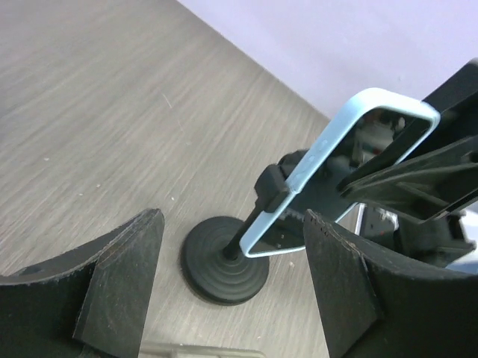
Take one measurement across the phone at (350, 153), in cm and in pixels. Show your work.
Actual size ≈ 15.1 cm
Edges: (245, 255), (409, 97)
Size in the image = √((409 - 245)² + (255 - 97)²) = 228 px
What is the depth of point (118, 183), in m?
0.36
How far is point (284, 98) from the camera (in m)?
0.60
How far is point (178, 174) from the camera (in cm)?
40.7
